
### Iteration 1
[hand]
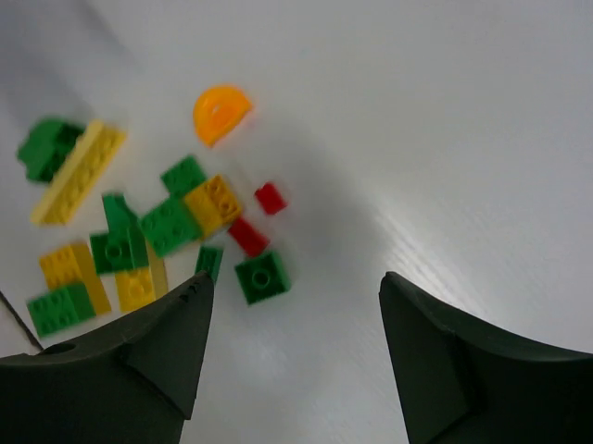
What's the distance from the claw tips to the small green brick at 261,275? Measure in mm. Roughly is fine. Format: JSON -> {"estimate_mm": 122}

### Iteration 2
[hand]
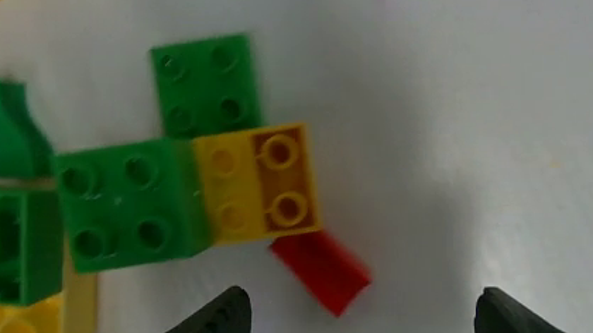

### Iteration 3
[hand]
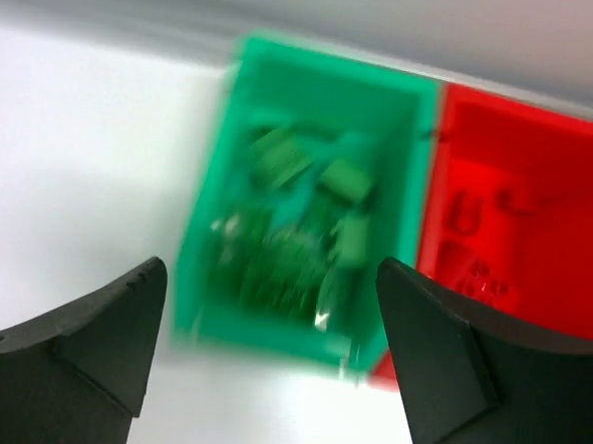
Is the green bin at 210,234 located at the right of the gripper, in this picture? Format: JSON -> {"estimate": false}
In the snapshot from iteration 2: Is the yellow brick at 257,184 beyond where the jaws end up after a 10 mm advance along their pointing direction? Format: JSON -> {"estimate": true}
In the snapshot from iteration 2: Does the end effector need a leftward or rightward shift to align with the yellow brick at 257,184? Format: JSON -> {"estimate": "left"}
